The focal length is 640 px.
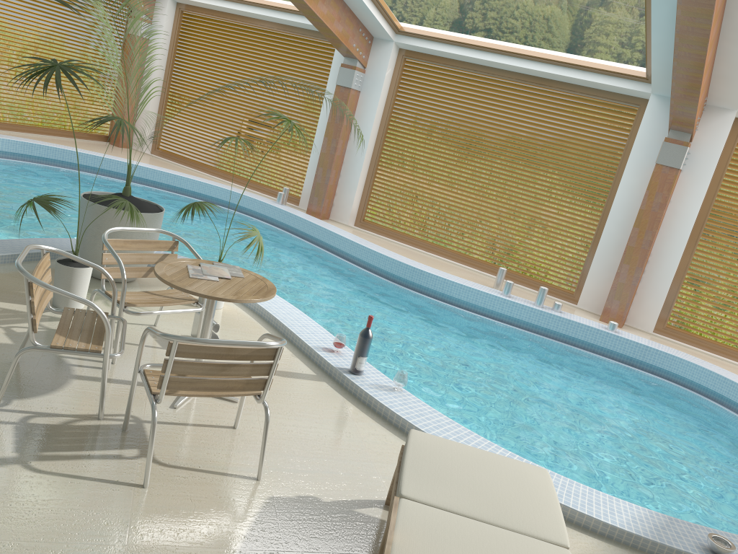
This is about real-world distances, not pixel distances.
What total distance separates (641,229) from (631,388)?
94.2 inches

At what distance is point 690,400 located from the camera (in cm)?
715

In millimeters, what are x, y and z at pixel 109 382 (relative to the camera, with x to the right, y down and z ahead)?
(-1501, 610, 3691)

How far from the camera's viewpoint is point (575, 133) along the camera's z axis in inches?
370

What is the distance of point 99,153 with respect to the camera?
434 inches

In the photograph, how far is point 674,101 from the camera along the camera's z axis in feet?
23.9

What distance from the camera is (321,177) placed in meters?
10.7

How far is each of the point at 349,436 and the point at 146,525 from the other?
1.42 m

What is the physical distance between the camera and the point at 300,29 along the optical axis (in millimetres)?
11212

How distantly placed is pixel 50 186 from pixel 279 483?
25.2 ft

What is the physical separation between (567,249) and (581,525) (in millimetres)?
15063

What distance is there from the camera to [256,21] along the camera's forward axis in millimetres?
11648

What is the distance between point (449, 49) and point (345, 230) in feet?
10.6

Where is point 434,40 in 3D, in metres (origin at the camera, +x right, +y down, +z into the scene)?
(1.01, -3.62, 9.77)

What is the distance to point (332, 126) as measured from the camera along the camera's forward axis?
10.5m

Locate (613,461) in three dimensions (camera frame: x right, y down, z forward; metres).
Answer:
(1.94, 1.46, 5.07)

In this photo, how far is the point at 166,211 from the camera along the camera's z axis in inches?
376

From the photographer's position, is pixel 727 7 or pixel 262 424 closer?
pixel 262 424

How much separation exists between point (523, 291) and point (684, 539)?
5.99 meters

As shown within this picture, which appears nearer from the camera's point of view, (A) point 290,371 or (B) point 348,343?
(A) point 290,371

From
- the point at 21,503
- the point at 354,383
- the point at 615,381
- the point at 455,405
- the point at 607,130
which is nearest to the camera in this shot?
the point at 21,503

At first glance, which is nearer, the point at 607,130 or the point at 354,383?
the point at 354,383

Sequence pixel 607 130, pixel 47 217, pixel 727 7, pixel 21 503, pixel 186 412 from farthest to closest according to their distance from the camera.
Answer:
pixel 607 130
pixel 47 217
pixel 727 7
pixel 186 412
pixel 21 503
